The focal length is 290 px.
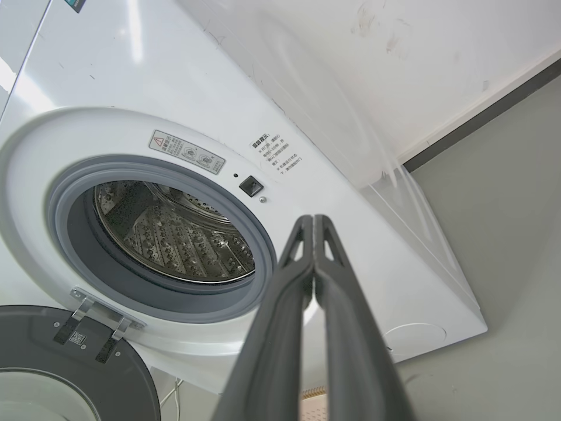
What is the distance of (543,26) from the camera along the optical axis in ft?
2.087

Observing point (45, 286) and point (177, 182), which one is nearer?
point (177, 182)

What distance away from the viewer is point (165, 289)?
59.8 centimetres

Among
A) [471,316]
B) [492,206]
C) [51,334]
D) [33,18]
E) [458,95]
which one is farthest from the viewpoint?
[458,95]

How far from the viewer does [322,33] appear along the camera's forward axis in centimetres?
75.3

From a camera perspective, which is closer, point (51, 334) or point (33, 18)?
point (33, 18)

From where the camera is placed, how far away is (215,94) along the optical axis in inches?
10.88

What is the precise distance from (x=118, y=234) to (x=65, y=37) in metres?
0.415

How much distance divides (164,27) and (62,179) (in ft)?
0.848

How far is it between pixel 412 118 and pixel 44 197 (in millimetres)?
881

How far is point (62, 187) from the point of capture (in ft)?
1.301

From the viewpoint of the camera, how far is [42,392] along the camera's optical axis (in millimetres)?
470

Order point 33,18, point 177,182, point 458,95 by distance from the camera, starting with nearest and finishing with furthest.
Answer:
point 33,18 → point 177,182 → point 458,95

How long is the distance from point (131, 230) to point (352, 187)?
0.579m

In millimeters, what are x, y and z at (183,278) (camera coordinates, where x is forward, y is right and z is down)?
(641, -207, 144)

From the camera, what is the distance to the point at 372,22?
71.4 cm

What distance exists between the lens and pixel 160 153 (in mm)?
347

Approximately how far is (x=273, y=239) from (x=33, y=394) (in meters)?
0.451

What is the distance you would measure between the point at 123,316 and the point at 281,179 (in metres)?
0.450

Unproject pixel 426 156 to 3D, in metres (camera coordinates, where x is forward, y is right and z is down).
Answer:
(0.898, 0.479, -0.177)

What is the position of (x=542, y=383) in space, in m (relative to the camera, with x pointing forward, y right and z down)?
(0.377, 0.387, 0.259)

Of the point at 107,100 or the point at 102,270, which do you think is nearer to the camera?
the point at 107,100

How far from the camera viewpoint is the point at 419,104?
0.813m
